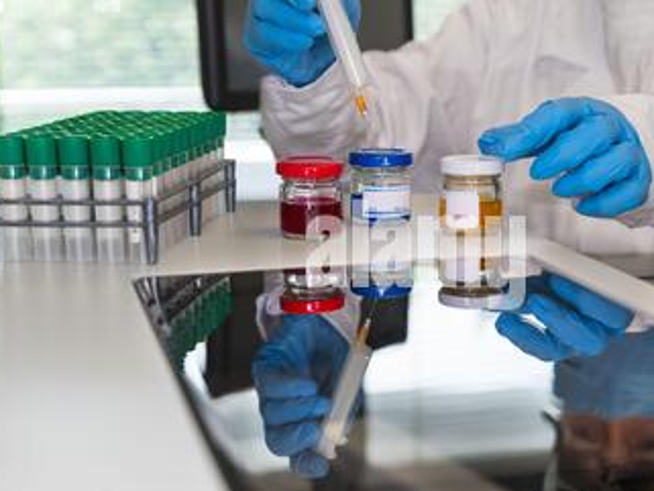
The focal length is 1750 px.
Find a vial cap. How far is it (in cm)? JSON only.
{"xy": [310, 168], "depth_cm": 134.1}
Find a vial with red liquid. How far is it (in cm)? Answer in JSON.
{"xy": [310, 198], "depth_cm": 137.3}
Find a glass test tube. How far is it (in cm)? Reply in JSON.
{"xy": [139, 188], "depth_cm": 123.5}
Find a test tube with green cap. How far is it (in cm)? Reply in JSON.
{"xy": [13, 194], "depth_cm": 123.7}
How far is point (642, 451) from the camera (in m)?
0.93
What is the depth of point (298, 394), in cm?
99.1
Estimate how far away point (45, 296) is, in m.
1.17
